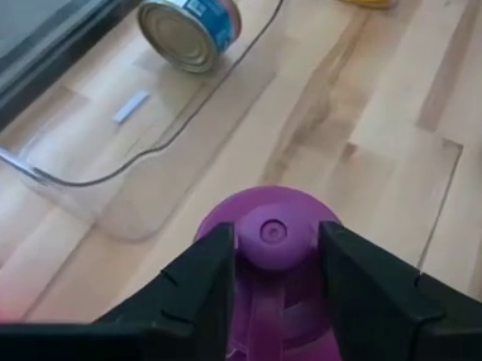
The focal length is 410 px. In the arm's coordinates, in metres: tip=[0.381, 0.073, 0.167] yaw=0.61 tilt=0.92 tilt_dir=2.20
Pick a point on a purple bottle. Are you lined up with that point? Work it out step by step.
Purple bottle: at (281, 351)
Spot straight below the gripper: (279, 236)
Offset right in the picture ≈ -0.001 m
Offset up in the picture ≈ -0.027 m
Picture right, in the arm's axes = (cos(yaw), sin(yaw)) = (cos(0.61), sin(0.61)) = (0.820, 0.573)
Picture up, in the arm's axes = (-sin(yaw), cos(yaw)) = (-0.573, 0.820)
Move = offset right * picture right + offset up * picture up = -0.001 * (0.820, 0.573) + (-0.027) * (-0.573, 0.820) = (0.015, -0.023) m
New position = tip + move = (0.381, 0.073) + (0.015, -0.023) = (0.396, 0.050) m
Distance to move = sqrt(0.015^2 + (-0.023)^2) = 0.027 m
Lined up (within 0.02 m)? 0.027 >= 0.02, so no
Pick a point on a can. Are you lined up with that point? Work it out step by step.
Can: at (189, 15)
Spot straight below the gripper: (279, 236)
Offset right in the picture ≈ -0.055 m
Offset up in the picture ≈ 0.231 m
Picture right, in the arm's axes = (cos(yaw), sin(yaw)) = (cos(0.61), sin(0.61)) = (0.820, 0.573)
Picture up, in the arm's axes = (-sin(yaw), cos(yaw)) = (-0.573, 0.820)
Move = offset right * picture right + offset up * picture up = -0.055 * (0.820, 0.573) + 0.231 * (-0.573, 0.820) = (-0.177, 0.158) m
New position = tip + move = (0.381, 0.073) + (-0.177, 0.158) = (0.204, 0.231) m
Distance to move = sqrt((-0.177)^2 + 0.158^2) = 0.237 m
Lined up (within 0.02 m)? 0.237 >= 0.02, so no
